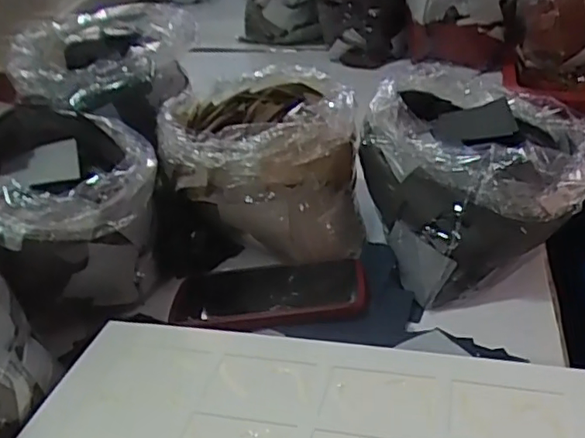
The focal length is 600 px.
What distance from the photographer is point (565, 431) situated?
1.153 feet

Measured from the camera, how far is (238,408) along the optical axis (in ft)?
1.289

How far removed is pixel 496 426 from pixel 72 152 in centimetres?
41.9

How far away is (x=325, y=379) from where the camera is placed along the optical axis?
0.412 m

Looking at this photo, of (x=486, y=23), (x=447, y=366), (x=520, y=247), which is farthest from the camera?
(x=486, y=23)

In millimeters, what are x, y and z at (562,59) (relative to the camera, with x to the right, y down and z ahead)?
(430, -254, 950)

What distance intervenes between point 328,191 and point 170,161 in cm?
15.7

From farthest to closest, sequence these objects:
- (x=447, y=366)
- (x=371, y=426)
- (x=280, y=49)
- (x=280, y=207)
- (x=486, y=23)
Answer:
(x=280, y=49)
(x=486, y=23)
(x=280, y=207)
(x=447, y=366)
(x=371, y=426)

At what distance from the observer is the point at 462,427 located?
0.360 metres

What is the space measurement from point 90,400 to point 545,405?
0.968 feet

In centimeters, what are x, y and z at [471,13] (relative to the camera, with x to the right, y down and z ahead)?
(30.5, -35.1, 102.0)

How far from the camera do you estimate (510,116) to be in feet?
1.955

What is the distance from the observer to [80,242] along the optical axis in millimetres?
493

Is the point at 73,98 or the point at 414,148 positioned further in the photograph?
the point at 73,98

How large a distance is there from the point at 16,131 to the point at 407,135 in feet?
1.161

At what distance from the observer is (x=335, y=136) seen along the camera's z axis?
22.85 inches

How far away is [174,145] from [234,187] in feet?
0.231

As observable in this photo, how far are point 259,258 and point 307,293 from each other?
2.47 inches

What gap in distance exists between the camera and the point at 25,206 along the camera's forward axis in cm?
47.8

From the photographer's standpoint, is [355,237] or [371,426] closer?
[371,426]

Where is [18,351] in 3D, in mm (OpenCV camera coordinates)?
(-189, 92, 424)

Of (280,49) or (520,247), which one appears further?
(280,49)

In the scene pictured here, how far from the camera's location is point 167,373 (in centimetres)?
43.0
